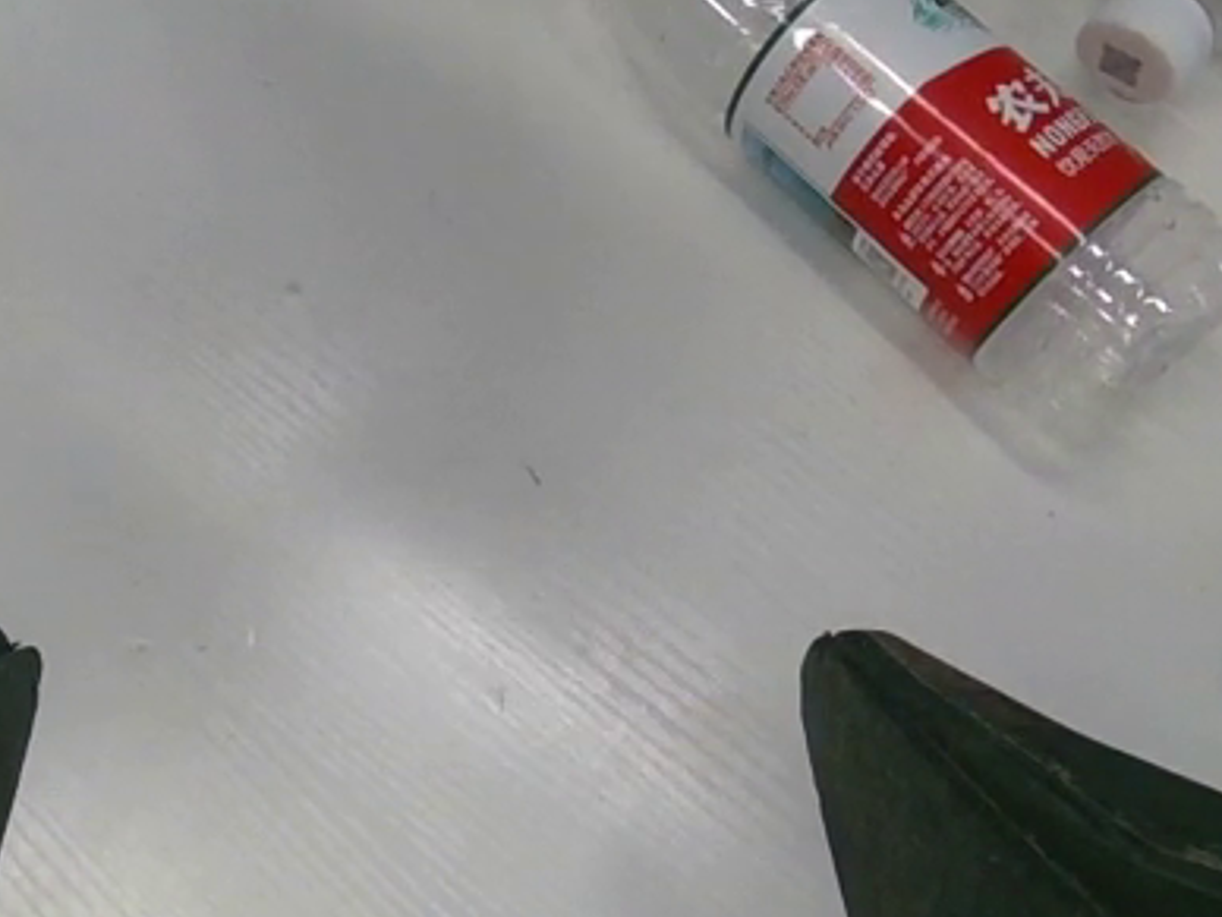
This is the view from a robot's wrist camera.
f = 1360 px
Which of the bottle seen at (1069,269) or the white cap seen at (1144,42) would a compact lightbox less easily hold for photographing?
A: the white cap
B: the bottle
B
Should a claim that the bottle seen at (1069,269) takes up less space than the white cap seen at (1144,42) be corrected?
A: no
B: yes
B
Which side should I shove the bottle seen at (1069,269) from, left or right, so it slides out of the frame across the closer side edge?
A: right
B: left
B
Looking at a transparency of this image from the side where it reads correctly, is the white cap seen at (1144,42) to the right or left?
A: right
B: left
A
